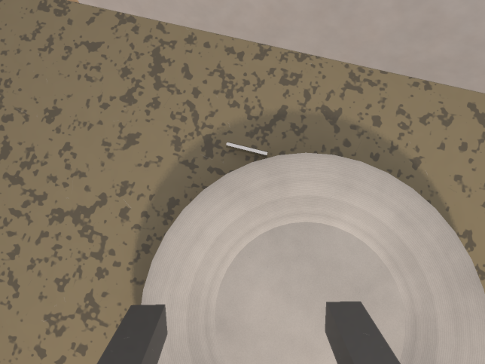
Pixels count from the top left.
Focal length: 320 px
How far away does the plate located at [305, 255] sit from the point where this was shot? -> 23.9 cm
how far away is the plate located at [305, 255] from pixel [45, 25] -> 30.2 cm
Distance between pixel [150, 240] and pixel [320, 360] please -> 15.2 cm
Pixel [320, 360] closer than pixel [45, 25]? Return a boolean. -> True
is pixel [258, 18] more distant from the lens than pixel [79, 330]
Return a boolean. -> True
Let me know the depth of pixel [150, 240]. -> 24.7 cm
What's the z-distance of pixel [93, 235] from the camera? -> 24.8 cm
